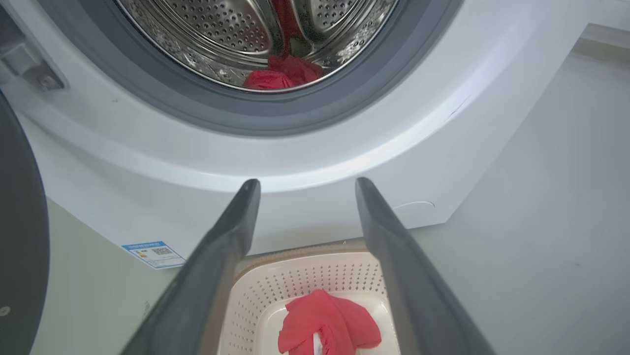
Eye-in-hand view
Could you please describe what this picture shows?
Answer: A gripper's two grey fingers reach toward an open front-loading washing machine with red fabric in its drum, above a pale perforated basket that also holds red fabric.
Pixel (115, 119) is how far from the camera in mm? Format: JSON
Answer: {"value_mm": 245}
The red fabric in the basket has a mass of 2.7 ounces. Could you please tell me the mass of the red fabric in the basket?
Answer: 2.7 ounces
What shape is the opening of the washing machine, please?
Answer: The opening is round.
What is the direct line distance between pixel (115, 119) and the steel drum at (222, 29) in mm? Format: JSON
Answer: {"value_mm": 402}
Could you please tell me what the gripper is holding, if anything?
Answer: The gripper does not appear to be holding anything.
